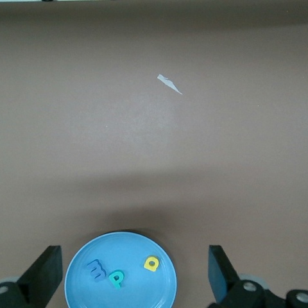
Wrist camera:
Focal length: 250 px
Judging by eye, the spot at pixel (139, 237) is 44.0 centimeters from the camera.
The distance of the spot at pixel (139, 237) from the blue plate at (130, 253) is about 4.3 centimeters.
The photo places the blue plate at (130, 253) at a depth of 45.4 centimeters.
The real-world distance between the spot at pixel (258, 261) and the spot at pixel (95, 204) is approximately 32.9 centimeters.
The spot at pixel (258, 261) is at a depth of 47.6 centimeters.
